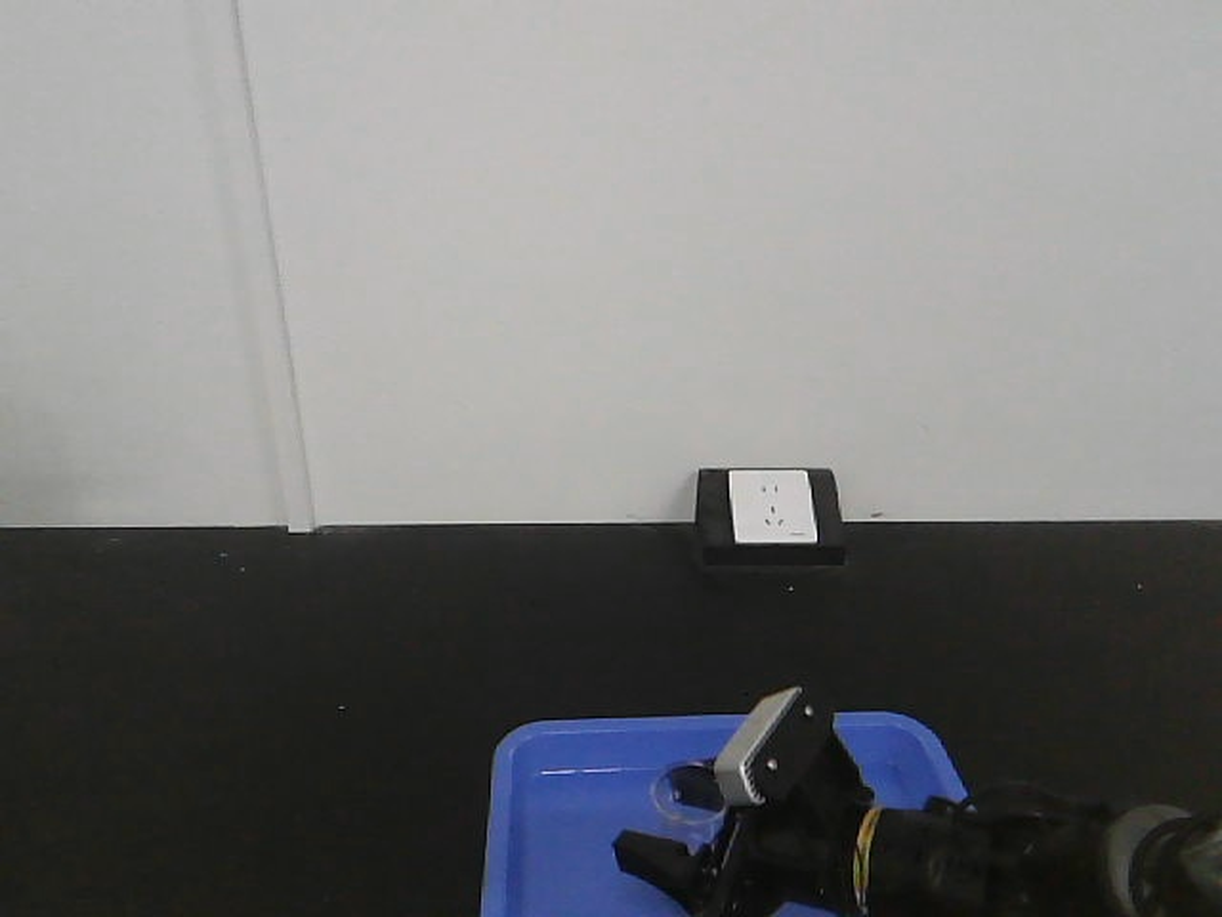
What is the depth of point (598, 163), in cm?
88.7
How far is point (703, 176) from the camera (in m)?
0.895
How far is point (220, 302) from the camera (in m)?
0.946
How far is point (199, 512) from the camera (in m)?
1.052
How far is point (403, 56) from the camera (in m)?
0.849
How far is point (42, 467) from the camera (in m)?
1.011
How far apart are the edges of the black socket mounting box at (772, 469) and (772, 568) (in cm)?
11.0
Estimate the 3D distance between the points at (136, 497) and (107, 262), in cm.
26.4
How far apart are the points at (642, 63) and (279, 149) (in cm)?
34.8
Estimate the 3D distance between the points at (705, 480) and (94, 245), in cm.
65.7
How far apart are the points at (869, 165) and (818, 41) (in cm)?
12.4
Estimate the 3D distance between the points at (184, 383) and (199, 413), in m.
0.036
